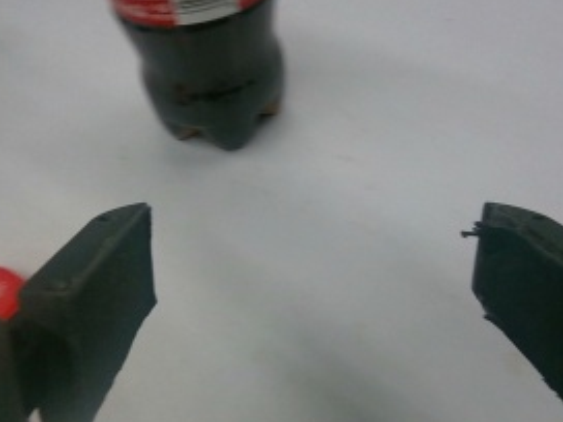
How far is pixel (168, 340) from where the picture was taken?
The depth is 15.3 cm.

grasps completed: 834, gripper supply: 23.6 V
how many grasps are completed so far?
834 grasps have been completed.

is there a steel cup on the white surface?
no, no steel cup

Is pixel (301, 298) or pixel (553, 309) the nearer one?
That's pixel (553, 309).

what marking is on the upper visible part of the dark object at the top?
red and white label

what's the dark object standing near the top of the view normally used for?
holding a drink

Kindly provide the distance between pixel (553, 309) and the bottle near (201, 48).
About 13.1 cm apart.

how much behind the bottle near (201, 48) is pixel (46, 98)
My estimate is 8.4 cm.

